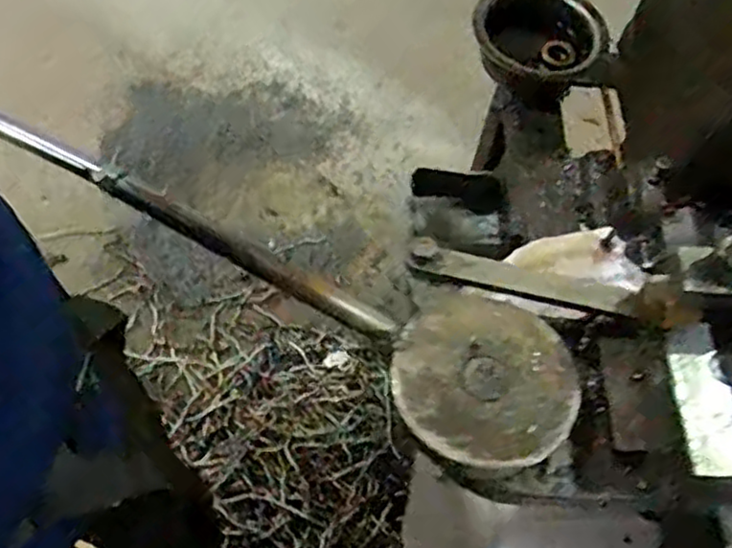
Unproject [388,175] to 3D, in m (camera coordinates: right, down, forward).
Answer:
(0.050, -0.219, 1.614)

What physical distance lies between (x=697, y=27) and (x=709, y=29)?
0.014m

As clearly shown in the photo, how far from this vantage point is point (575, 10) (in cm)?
74.0

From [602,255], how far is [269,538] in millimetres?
766

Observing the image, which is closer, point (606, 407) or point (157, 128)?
point (606, 407)

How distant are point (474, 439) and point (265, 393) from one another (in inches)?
36.34

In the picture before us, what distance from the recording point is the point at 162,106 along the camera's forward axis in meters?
1.662

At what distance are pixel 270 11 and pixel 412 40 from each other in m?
0.372

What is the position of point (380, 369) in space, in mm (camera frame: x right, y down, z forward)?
(26, 169, 1281)

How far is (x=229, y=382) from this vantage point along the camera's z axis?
1.296 meters

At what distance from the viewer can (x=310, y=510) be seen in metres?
1.123

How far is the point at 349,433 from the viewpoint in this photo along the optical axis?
3.894 feet

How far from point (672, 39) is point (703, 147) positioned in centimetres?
9.9

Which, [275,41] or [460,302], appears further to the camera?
[275,41]

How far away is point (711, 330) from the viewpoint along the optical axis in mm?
383

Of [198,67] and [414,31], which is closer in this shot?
[414,31]

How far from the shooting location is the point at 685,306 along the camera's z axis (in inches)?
14.63

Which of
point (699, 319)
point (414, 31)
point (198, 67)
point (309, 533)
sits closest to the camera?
point (699, 319)

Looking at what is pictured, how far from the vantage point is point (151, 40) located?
174.9 centimetres

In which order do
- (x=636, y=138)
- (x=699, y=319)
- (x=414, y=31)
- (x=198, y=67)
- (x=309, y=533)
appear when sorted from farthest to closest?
1. (x=198, y=67)
2. (x=414, y=31)
3. (x=309, y=533)
4. (x=636, y=138)
5. (x=699, y=319)

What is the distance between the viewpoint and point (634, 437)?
0.397 m

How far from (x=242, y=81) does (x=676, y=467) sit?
1508mm

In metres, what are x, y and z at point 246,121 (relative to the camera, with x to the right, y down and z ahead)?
(-0.276, -0.353, 1.670)
